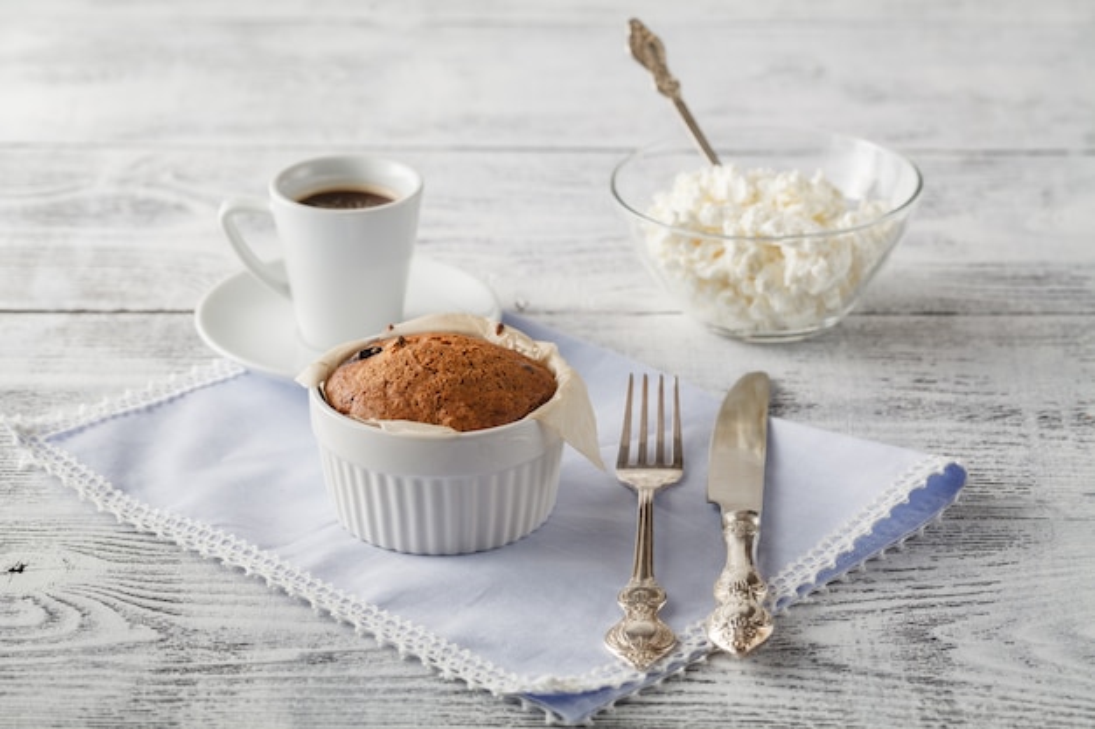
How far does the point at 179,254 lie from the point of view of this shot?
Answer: The point at 179,254 appears at a camera distance of 36.9 inches.
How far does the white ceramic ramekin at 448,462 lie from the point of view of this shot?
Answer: The white ceramic ramekin at 448,462 appears at a camera distance of 26.6 inches.
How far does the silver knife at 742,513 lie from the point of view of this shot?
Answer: The silver knife at 742,513 appears at a camera distance of 27.7 inches.
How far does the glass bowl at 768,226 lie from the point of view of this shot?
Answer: The glass bowl at 768,226 appears at a camera distance of 32.0 inches.
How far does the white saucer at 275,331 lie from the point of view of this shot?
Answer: The white saucer at 275,331 appears at a camera distance of 33.0 inches.
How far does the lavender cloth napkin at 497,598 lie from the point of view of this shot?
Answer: The lavender cloth napkin at 497,598 appears at a camera distance of 26.3 inches.
